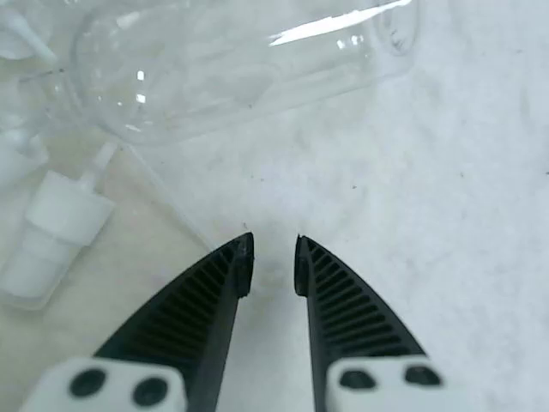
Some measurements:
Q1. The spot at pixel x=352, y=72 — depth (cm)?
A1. 14.4 cm

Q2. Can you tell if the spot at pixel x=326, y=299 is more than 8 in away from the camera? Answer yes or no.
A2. no

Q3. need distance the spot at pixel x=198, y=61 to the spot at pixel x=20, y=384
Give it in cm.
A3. 13.2 cm

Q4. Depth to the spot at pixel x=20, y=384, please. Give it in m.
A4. 0.136 m

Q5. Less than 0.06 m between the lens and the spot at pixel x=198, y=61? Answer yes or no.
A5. no

